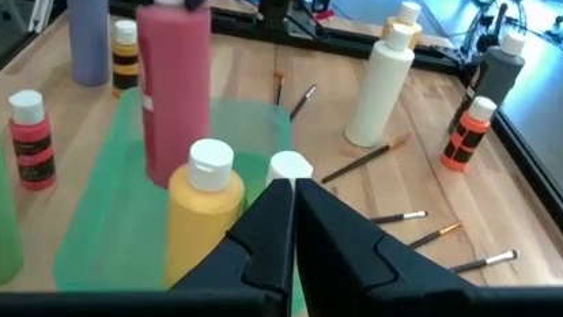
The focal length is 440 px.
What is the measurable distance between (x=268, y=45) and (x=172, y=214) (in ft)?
1.825

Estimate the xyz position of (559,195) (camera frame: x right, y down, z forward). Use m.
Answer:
(0.351, 0.046, 0.578)

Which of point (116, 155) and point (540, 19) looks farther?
point (540, 19)

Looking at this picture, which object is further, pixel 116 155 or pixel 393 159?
pixel 393 159

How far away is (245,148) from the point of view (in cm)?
53.8

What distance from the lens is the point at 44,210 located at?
1.353 ft

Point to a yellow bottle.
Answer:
(201, 211)

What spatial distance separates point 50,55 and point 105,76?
112mm

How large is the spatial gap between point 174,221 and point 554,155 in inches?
101.56

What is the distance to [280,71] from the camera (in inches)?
28.21

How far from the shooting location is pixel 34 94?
379mm

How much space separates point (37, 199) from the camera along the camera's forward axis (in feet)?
1.380

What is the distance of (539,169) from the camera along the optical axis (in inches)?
24.29

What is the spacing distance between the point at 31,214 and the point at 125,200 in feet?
0.280

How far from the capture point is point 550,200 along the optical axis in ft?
1.886

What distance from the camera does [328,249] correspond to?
79mm

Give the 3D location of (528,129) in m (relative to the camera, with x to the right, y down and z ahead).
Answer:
(1.386, -0.164, 2.541)

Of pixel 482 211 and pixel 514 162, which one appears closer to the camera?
pixel 482 211
